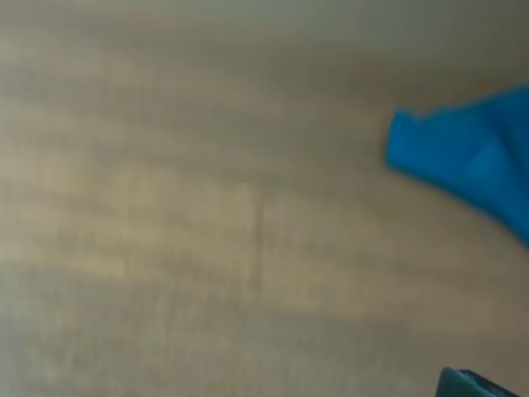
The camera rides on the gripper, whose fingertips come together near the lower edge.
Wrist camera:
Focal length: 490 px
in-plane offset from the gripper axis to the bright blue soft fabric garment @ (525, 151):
Right 11 inches, down 2 inches.
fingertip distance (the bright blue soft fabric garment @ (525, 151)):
17 inches.
